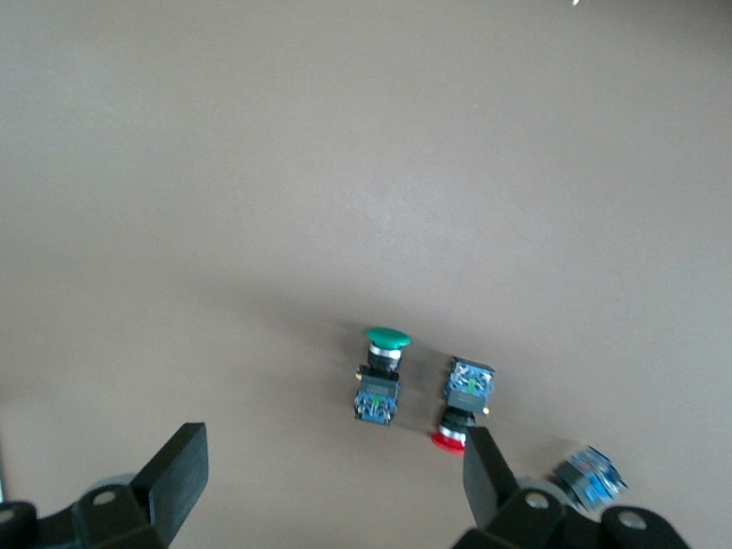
if the hand moves 10 cm straight ahead, does it still fall short of the green-capped button
Return a boolean.
true
Which side of the fingers is the green-capped button on, and how far over? Measure in centimetres.
right: 2.6
